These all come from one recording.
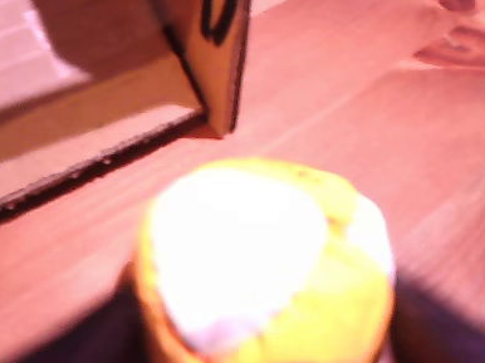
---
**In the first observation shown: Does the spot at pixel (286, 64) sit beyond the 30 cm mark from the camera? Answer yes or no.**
No.

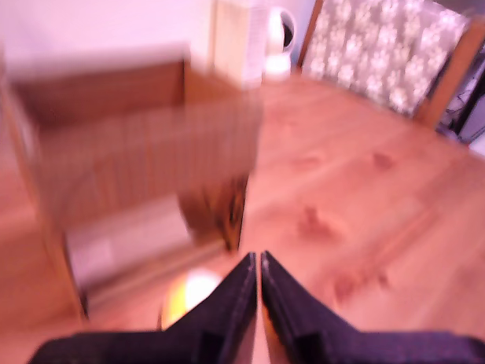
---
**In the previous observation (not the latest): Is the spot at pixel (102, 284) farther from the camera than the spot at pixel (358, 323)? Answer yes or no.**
Yes.

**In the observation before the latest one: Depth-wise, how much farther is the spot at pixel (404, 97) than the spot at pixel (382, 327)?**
8.5 cm behind.

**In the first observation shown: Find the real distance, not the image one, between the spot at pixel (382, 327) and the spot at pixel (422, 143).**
approx 8.9 cm

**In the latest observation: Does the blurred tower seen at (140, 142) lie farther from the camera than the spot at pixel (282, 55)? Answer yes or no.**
No.

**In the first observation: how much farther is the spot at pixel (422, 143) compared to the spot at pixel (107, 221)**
The spot at pixel (422, 143) sits 2.6 cm further back.

